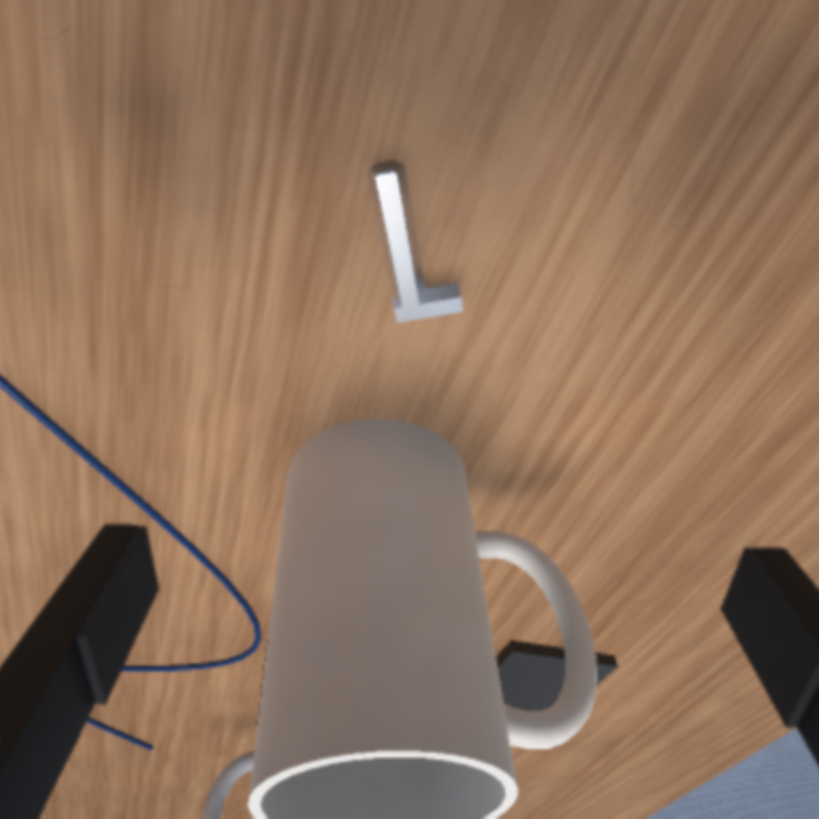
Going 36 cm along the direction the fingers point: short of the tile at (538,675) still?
nope
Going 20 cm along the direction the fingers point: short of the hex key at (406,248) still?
nope
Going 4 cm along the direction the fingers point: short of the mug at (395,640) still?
nope
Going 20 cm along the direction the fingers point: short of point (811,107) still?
nope
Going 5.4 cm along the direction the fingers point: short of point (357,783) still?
nope
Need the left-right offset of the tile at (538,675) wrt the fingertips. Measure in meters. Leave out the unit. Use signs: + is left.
-0.067
